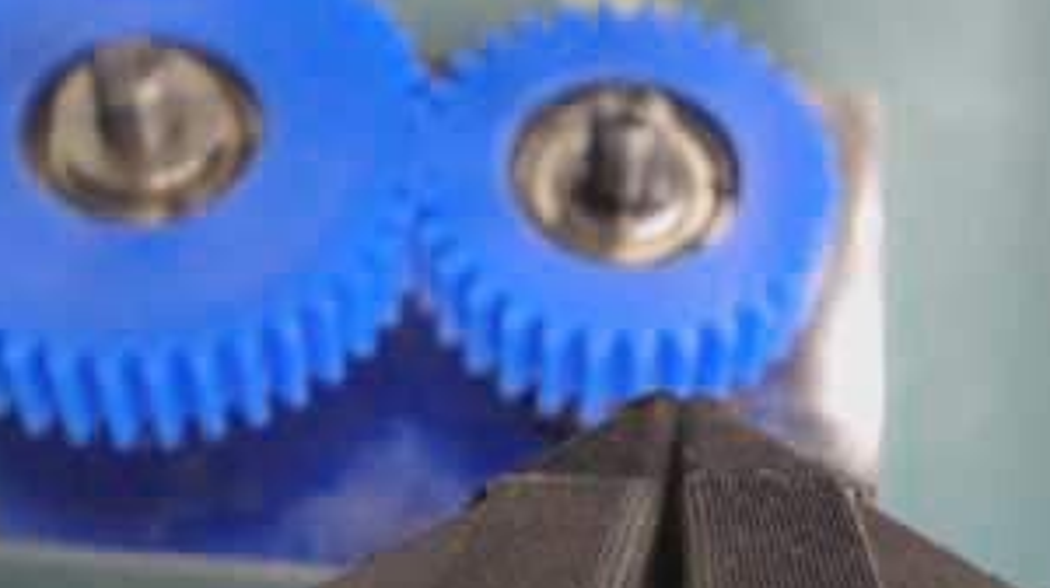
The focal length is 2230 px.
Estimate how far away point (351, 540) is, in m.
0.32
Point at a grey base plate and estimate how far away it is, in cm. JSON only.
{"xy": [33, 544], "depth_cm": 31.9}
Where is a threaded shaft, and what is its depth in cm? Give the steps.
Position in the image: (141, 96)
Opposite edges: (135, 38), (152, 170)
Apparent size = sqrt((152 - 135)**2 + (170 - 38)**2) = 133 px
Physical size ~ 1.8 cm
Depth = focal length * physical size / apparent size = 2230 * 1.8 / 133 = 30.2 cm
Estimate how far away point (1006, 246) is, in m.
0.38
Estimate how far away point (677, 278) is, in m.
0.30
